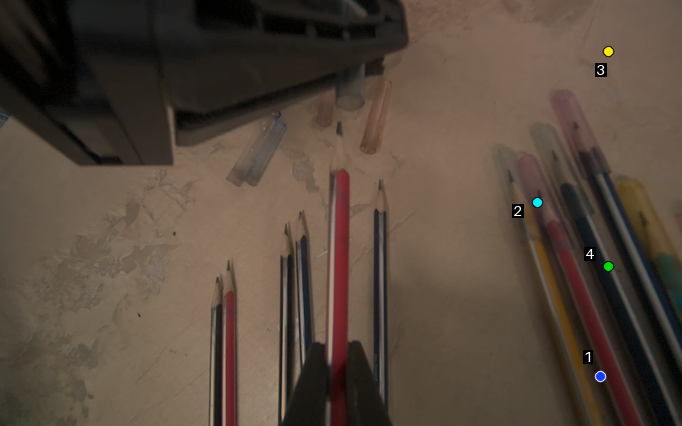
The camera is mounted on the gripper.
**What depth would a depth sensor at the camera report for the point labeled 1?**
approx. 116 mm

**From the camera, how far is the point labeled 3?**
approx. 152 mm

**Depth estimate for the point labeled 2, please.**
approx. 135 mm

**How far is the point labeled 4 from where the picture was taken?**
approx. 120 mm

